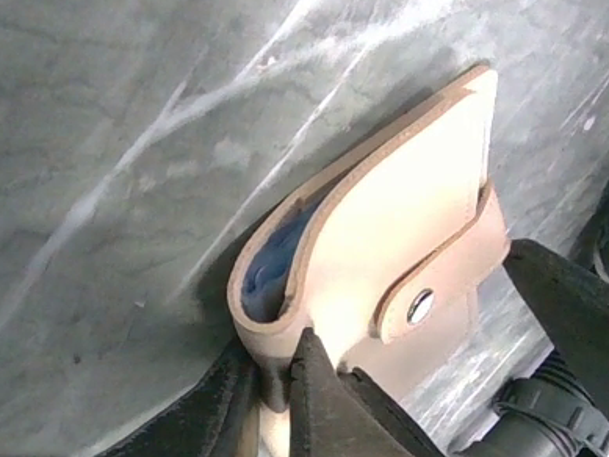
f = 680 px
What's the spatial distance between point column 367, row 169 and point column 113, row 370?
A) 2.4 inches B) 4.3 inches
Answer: A)
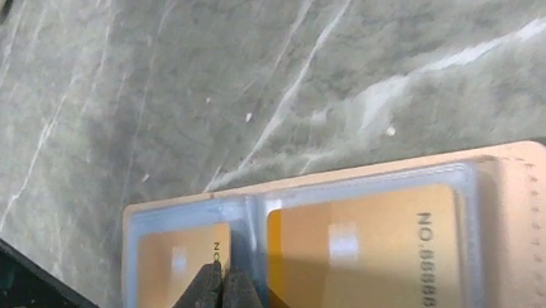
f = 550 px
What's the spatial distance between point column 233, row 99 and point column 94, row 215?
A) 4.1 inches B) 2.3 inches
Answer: A)
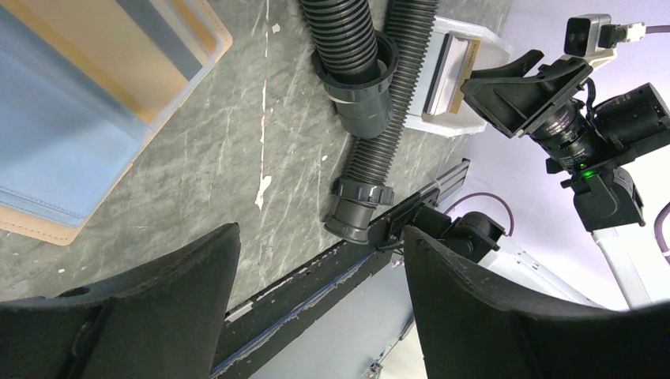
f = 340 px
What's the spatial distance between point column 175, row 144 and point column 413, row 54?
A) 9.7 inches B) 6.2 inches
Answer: A)
